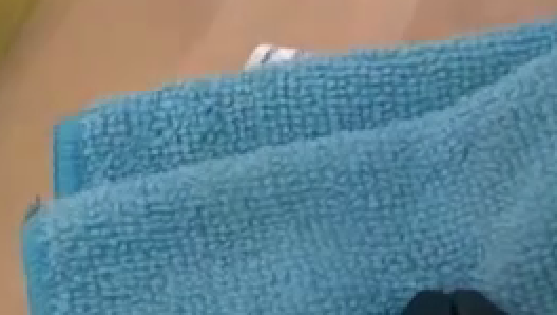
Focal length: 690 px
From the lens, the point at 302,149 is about 0.124 metres away.
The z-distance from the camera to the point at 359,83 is 0.127 metres.
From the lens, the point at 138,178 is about 0.130 metres away.
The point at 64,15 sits 0.179 metres from the camera.
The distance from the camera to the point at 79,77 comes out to 0.167 metres.
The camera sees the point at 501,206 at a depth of 0.108 metres.
